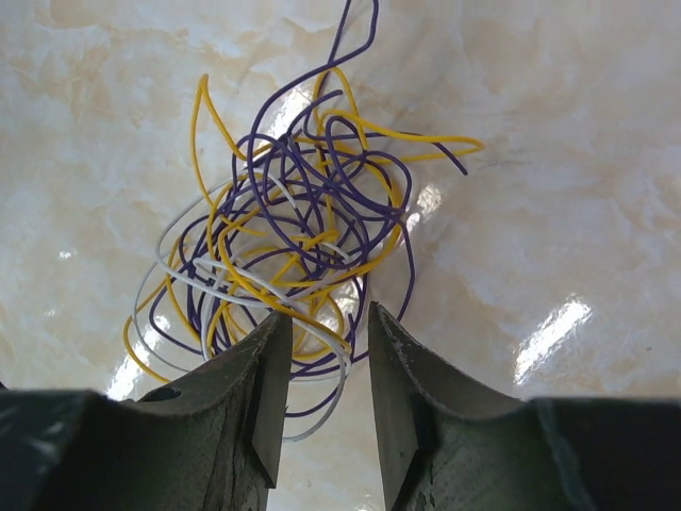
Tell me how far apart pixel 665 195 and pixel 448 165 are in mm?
83

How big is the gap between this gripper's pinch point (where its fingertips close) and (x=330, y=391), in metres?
0.079

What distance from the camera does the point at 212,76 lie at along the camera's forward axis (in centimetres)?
21.1

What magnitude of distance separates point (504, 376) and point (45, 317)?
0.280 metres

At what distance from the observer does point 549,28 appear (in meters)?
0.163

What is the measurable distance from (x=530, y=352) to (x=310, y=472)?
13.0 cm

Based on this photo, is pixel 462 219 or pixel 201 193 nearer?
pixel 462 219

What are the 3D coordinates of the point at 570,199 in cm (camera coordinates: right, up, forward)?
(9.4, 2.4, 16.8)

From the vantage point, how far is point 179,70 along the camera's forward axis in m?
0.216

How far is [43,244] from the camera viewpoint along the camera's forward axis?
10.31 inches

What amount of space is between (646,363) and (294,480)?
0.586 ft

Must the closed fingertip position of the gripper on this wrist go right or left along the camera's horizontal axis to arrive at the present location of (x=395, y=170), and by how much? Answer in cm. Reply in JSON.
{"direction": "right", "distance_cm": 2.8}

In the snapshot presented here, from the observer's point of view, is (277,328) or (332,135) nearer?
(277,328)

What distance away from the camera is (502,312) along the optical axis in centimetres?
18.2

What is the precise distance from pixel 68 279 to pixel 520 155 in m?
0.266

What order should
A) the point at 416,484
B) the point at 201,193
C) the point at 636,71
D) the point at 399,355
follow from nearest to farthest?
1. the point at 416,484
2. the point at 399,355
3. the point at 636,71
4. the point at 201,193

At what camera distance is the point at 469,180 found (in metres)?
0.179

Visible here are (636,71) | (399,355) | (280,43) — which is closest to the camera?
(399,355)

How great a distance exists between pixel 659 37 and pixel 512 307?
115 mm

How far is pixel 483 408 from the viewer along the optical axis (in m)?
0.066

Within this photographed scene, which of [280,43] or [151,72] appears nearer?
[280,43]

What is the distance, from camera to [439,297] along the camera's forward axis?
0.189m

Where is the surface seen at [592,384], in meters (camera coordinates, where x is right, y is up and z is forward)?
(0.106, -0.053, 0.174)

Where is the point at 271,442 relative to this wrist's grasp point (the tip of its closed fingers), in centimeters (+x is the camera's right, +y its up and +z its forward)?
(-1.3, -2.3, -5.0)

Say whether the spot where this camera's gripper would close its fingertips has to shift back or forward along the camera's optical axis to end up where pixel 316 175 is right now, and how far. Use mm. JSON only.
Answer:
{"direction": "forward", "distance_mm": 29}

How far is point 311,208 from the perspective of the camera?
0.198 metres

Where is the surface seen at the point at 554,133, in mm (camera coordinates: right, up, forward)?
(87, 51, 167)
